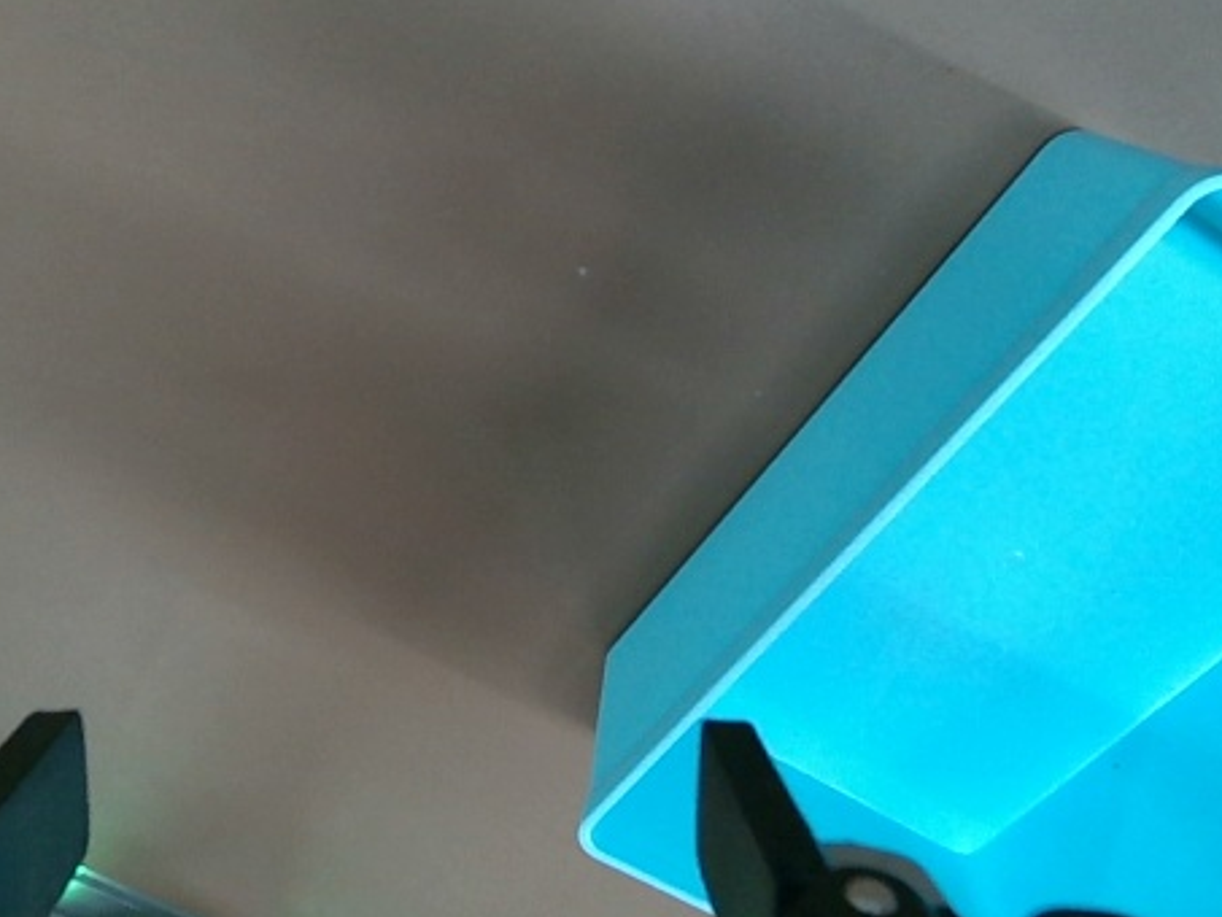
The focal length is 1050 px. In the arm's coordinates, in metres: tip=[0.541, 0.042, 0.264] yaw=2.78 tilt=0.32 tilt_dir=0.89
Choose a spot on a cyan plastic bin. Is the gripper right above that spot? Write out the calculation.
Cyan plastic bin: pixel (1004, 605)
Where the gripper would land: (505, 235)
Gap right in the picture ≈ 0.221 m
Gap up in the picture ≈ -0.163 m
Picture right, in the arm's axes = (cos(yaw), sin(yaw)) = (cos(2.78), sin(2.78)) = (-0.935, 0.354)
Picture up, in the arm's axes = (-sin(yaw), cos(yaw)) = (-0.354, -0.935)
Move = gap right × picture right + gap up × picture up = 0.221 × (-0.935, 0.354) + (-0.163) × (-0.354, -0.935) = (-0.149, 0.231) m
Target = tip + move = (0.541, 0.042) + (-0.149, 0.231) = (0.392, 0.273) m
Distance to move = √((-0.149)² + 0.231²) = 0.275 m
Lined up (within 0.02 m)? 0.275 ≥ 0.02, so no
